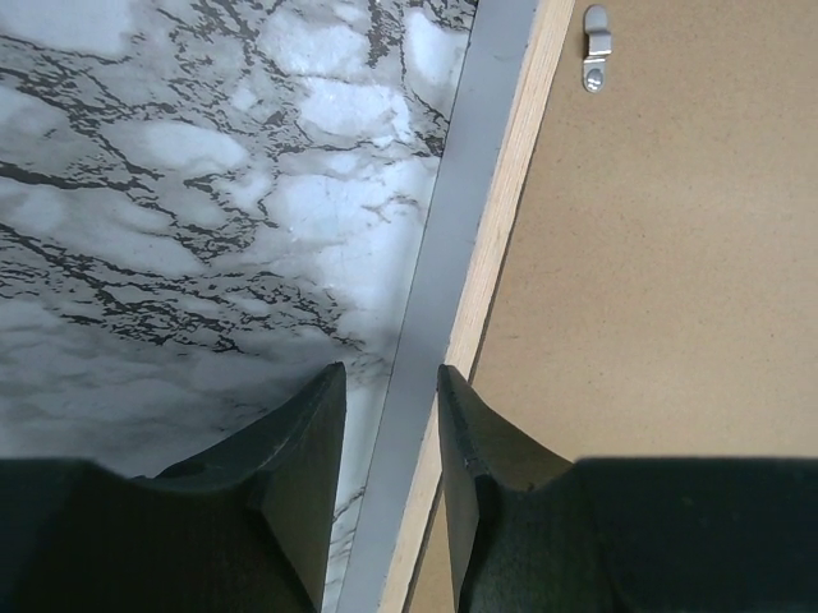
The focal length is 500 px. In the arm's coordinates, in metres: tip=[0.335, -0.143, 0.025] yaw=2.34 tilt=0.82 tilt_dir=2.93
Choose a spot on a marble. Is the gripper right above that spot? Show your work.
Marble: pixel (220, 162)
Where the gripper would land: (364, 358)
Gap right in the image ≈ -0.036 m
Gap up in the image ≈ 0.064 m
Image right, in the arm's axes = (cos(yaw), sin(yaw)) = (cos(2.34), sin(2.34)) = (-0.696, 0.718)
Image up, in the arm's axes = (-sin(yaw), cos(yaw)) = (-0.718, -0.696)
Move = gap right · image right + gap up · image up = -0.036 · (-0.696, 0.718) + 0.064 · (-0.718, -0.696) = (-0.021, -0.070) m
Target = tip + move = (0.335, -0.143) + (-0.021, -0.070) = (0.314, -0.213) m
Distance to move = √((-0.021)² + (-0.070)²) = 0.073 m
Lined up (within 0.02 m)? 0.073 ≥ 0.02, so no
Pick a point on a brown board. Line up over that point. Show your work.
Brown board: pixel (652, 331)
Where the gripper would land: (364, 358)
Gap right in the image ≈ 0.146 m
Gap up in the image ≈ -0.030 m (measured parallel to the ground, though from here the point appears above the landing spot)
Image right, in the arm's axes = (cos(yaw), sin(yaw)) = (cos(2.34), sin(2.34)) = (-0.696, 0.718)
Image up, in the arm's axes = (-sin(yaw), cos(yaw)) = (-0.718, -0.696)
Move = gap right · image right + gap up · image up = 0.146 · (-0.696, 0.718) + (-0.030) · (-0.718, -0.696) = (-0.080, 0.126) m
Target = tip + move = (0.335, -0.143) + (-0.080, 0.126) = (0.255, -0.017) m
Distance to move = √((-0.080)² + 0.126²) = 0.149 m
Lined up before the move (within 0.02 m)? 0.149 ≥ 0.02, so no
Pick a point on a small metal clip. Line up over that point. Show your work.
Small metal clip: pixel (597, 32)
Where the gripper would land: (364, 358)
Gap right in the image ≈ 0.092 m
Gap up in the image ≈ 0.093 m
Image right, in the arm's axes = (cos(yaw), sin(yaw)) = (cos(2.34), sin(2.34)) = (-0.696, 0.718)
Image up, in the arm's axes = (-sin(yaw), cos(yaw)) = (-0.718, -0.696)
Move = gap right · image right + gap up · image up = 0.092 · (-0.696, 0.718) + 0.093 · (-0.718, -0.696) = (-0.131, 0.001) m
Target = tip + move = (0.335, -0.143) + (-0.131, 0.001) = (0.204, -0.142) m
Distance to move = √((-0.131)² + 0.001²) = 0.131 m
Lined up before the move (within 0.02 m)? 0.131 ≥ 0.02, so no
